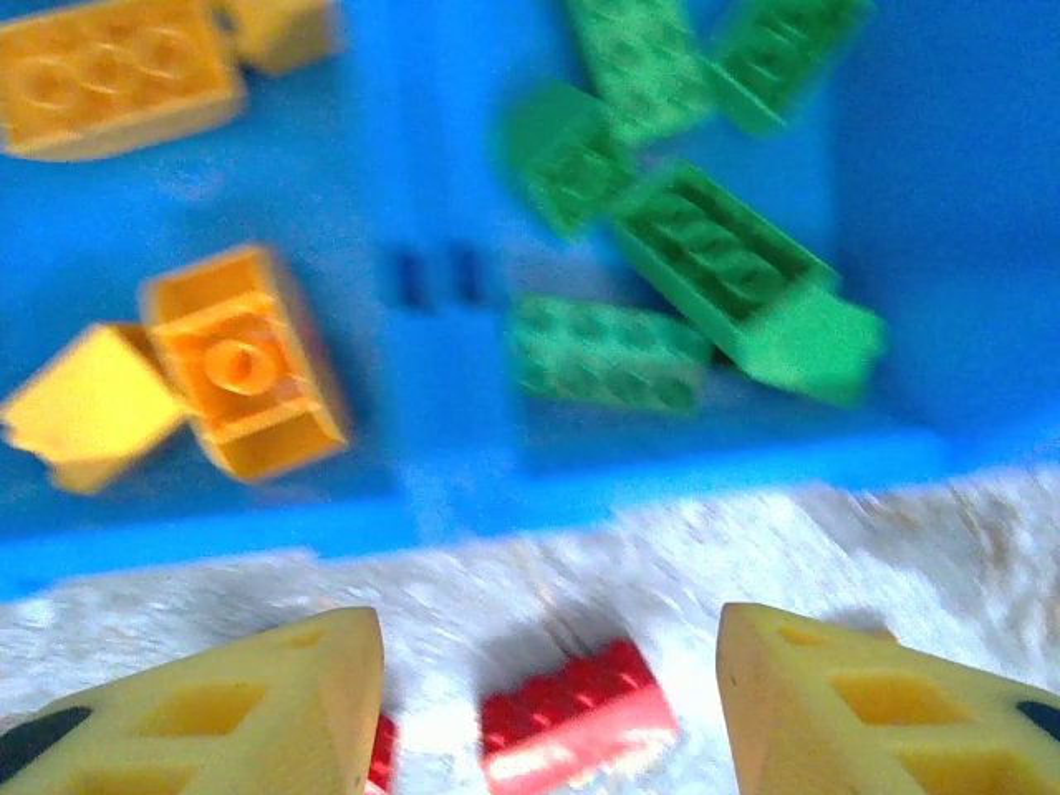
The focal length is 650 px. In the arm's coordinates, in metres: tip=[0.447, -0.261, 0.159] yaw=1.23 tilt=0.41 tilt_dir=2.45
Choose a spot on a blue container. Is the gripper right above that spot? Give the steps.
Blue container: pixel (915, 174)
Spot straight below the gripper: (502, 511)
Offset right in the picture ≈ 0.117 m
Offset up in the picture ≈ 0.092 m
Picture right, in the arm's axes = (cos(yaw), sin(yaw)) = (cos(1.23), sin(1.23)) = (0.334, 0.942)
Picture up, in the arm's axes = (-sin(yaw), cos(yaw)) = (-0.942, 0.334)
Move = offset right * picture right + offset up * picture up = 0.117 * (0.334, 0.942) + 0.092 * (-0.942, 0.334) = (-0.048, 0.141) m
Target = tip + move = (0.447, -0.261) + (-0.048, 0.141) = (0.399, -0.120) m
Distance to move = sqrt((-0.048)^2 + 0.141^2) = 0.149 m
Lined up (within 0.02 m)? 0.149 >= 0.02, so no
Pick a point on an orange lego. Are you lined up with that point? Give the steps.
Orange lego: pixel (234, 335)
Spot straight below the gripper: (502, 511)
Offset right in the picture ≈ -0.072 m
Offset up in the picture ≈ 0.048 m
Picture right, in the arm's axes = (cos(yaw), sin(yaw)) = (cos(1.23), sin(1.23)) = (0.334, 0.942)
Picture up, in the arm's axes = (-sin(yaw), cos(yaw)) = (-0.942, 0.334)
Move = offset right * picture right + offset up * picture up = -0.072 * (0.334, 0.942) + 0.048 * (-0.942, 0.334) = (-0.069, -0.052) m
Target = tip + move = (0.447, -0.261) + (-0.069, -0.052) = (0.378, -0.313) m
Distance to move = sqrt((-0.069)^2 + (-0.052)^2) = 0.086 m
Lined up (within 0.02 m)? 0.086 >= 0.02, so no
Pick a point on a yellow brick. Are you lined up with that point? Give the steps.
Yellow brick: pixel (101, 406)
Spot straight below the gripper: (502, 511)
Offset right in the picture ≈ -0.110 m
Offset up in the picture ≈ 0.028 m
Picture right, in the arm's axes = (cos(yaw), sin(yaw)) = (cos(1.23), sin(1.23)) = (0.334, 0.942)
Picture up, in the arm's axes = (-sin(yaw), cos(yaw)) = (-0.942, 0.334)
Move = offset right * picture right + offset up * picture up = -0.110 * (0.334, 0.942) + 0.028 * (-0.942, 0.334) = (-0.063, -0.094) m
Target = tip + move = (0.447, -0.261) + (-0.063, -0.094) = (0.384, -0.355) m
Distance to move = sqrt((-0.063)^2 + (-0.094)^2) = 0.113 m
Lined up (within 0.02 m)? 0.113 >= 0.02, so no
